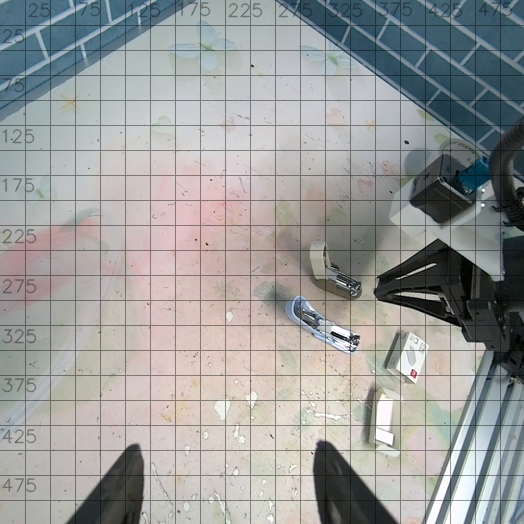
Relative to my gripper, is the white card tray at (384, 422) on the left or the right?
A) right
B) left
A)
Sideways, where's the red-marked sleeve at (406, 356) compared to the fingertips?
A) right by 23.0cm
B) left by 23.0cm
A)
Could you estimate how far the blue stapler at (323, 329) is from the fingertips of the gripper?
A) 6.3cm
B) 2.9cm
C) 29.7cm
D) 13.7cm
C)
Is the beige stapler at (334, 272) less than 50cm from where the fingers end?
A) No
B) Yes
B)
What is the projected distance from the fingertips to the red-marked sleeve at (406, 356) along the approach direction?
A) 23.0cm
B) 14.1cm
A)
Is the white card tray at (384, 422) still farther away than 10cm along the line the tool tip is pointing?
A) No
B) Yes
B)
